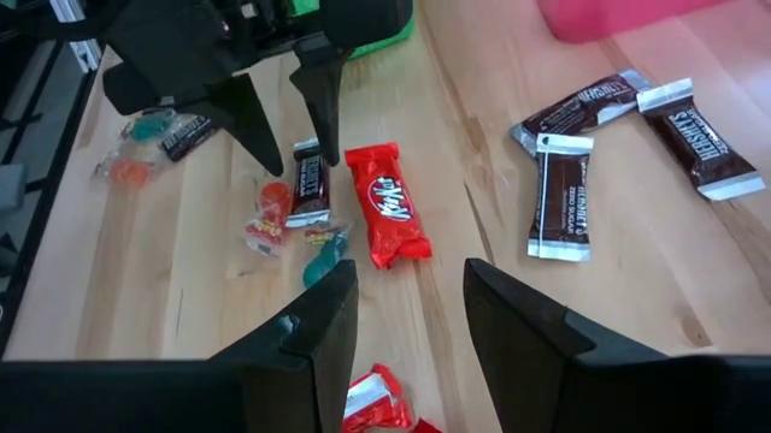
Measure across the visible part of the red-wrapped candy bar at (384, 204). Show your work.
Physical size: about 3.1 cm
Edge pixels: (362, 210), (410, 198)
Apparent size = sqrt((410 - 362)^2 + (210 - 198)^2) = 49 px
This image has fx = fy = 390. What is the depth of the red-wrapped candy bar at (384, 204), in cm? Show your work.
Distance from the camera = focal length * physical size / apparent size = 390 * 3.1 / 49 = 24.7 cm
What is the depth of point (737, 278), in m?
0.190
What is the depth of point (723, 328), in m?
0.182
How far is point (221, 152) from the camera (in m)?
0.332
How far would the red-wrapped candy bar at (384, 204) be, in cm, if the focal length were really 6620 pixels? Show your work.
Distance from the camera = focal length * physical size / apparent size = 6620 * 3.1 / 49 = 418.8 cm
